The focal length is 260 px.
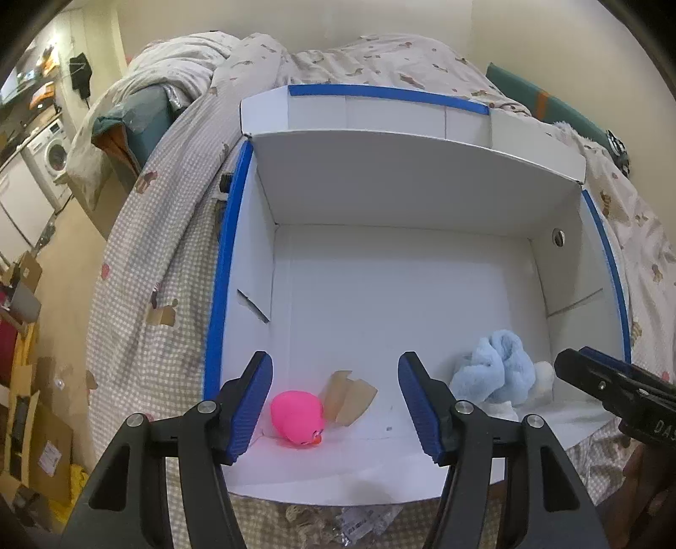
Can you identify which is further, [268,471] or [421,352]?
[421,352]

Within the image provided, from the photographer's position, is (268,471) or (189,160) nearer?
(268,471)

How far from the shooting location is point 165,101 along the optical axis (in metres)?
0.346

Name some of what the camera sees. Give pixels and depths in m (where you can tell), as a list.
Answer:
- rumpled duvet (320,58)
- washing machine (53,153)
- floor (71,253)
- bed (140,270): 0.264 m

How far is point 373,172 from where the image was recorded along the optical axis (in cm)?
20.3

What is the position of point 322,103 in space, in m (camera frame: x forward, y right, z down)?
(0.327, -0.020, -0.283)

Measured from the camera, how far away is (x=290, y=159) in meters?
0.187

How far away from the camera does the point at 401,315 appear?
24.6 cm

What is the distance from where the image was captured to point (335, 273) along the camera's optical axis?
260 mm

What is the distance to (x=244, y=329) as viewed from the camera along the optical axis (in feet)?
0.539

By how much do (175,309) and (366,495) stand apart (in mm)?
269

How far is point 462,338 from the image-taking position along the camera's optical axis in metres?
0.237

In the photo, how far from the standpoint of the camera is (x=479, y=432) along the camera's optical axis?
60 millimetres

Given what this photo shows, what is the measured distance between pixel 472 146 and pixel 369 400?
0.749 feet

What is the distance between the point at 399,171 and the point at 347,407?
204 millimetres

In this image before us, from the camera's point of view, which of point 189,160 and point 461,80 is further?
point 461,80

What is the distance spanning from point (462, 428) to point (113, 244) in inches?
16.24

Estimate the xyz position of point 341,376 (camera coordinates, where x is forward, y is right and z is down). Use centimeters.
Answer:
(21.7, 0.5, 7.7)
